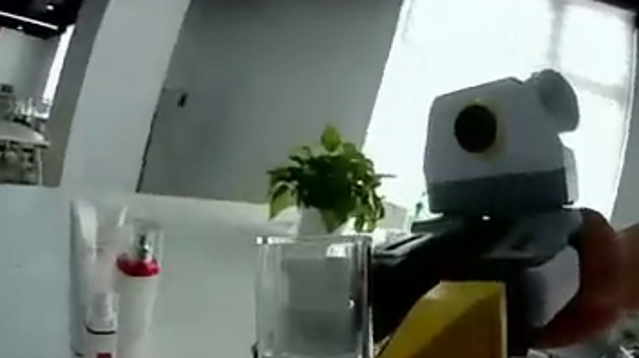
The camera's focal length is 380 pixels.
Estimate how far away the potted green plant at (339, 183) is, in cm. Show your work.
Real size ≈ 27.0 cm
Edges: (301, 215), (370, 160)
Size in pixels = √((370 - 301)² + (215 - 160)²) = 88 px
Distance from the camera = focal length × real size / size in pixels = 380 × 27.0 / 88 = 116.6 cm
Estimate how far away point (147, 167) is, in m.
3.486
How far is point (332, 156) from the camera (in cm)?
116.1
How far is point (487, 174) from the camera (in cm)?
17.6
